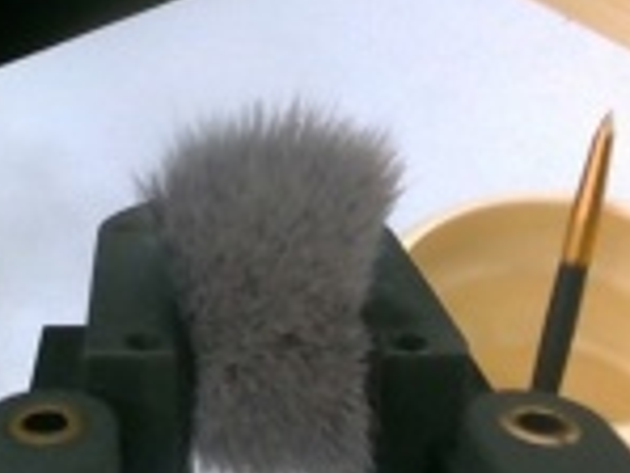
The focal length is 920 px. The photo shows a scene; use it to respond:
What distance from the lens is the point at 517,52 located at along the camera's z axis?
50.5 centimetres

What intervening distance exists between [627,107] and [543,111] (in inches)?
1.46

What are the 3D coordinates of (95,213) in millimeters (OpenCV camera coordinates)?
(-108, -11, 439)

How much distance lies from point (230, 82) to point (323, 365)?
45.2 cm

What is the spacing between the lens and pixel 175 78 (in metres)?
0.525

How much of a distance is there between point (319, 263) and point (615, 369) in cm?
23.4

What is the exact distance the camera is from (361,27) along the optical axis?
545 mm

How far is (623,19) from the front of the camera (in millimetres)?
560

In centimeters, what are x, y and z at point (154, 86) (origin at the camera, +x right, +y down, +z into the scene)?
(-9.3, -8.7, 52.0)

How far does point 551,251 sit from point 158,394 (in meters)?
0.217

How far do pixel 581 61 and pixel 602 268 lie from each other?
0.812 feet

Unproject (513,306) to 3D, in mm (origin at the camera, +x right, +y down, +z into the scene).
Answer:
(57, 21, 288)

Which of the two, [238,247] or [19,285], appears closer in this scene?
[238,247]

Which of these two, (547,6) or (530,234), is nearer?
(530,234)

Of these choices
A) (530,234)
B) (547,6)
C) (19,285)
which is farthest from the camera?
(547,6)

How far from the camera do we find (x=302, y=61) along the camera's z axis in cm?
52.3

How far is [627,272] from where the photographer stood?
0.884ft

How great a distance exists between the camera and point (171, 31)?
57.0 centimetres

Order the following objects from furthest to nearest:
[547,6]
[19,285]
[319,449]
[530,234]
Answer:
[547,6] > [19,285] > [530,234] > [319,449]

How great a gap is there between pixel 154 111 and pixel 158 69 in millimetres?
45

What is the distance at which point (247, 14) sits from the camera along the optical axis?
57.4cm

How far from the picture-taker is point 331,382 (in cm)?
7.8
